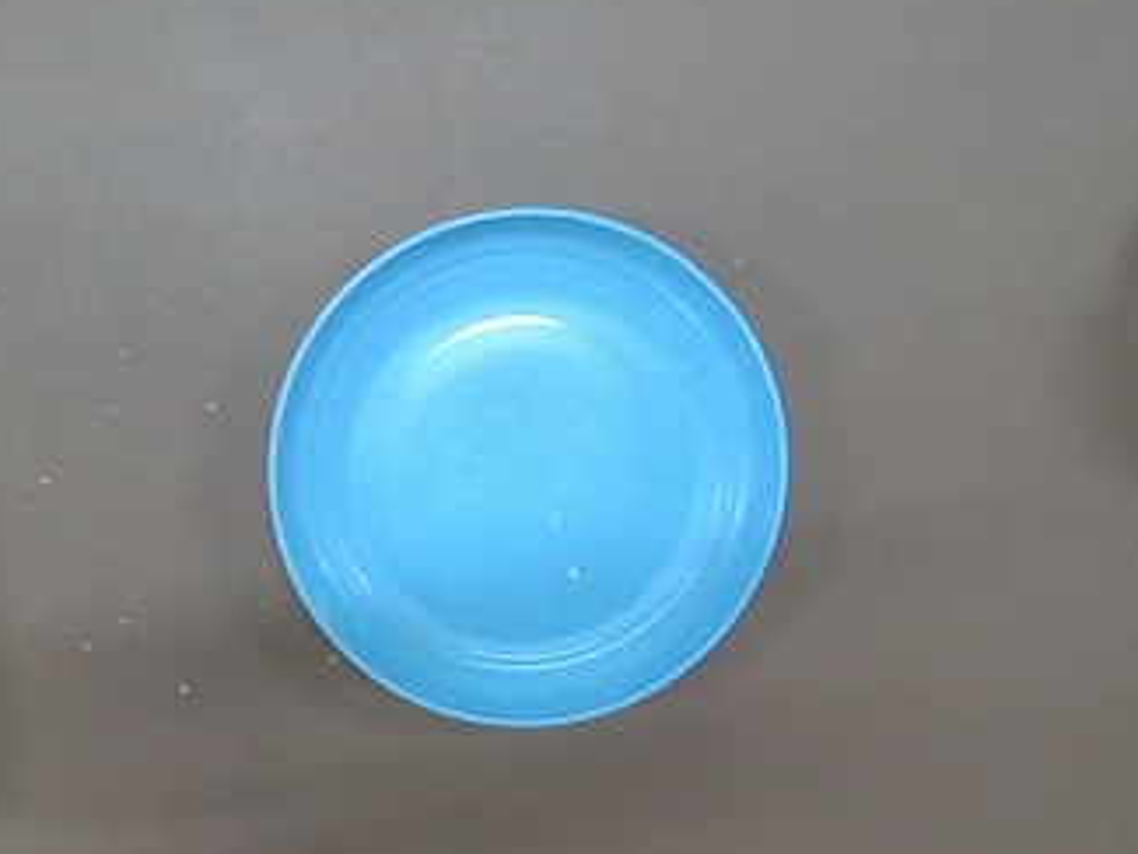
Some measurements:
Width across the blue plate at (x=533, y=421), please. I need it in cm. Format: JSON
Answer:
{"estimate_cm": 19.8}
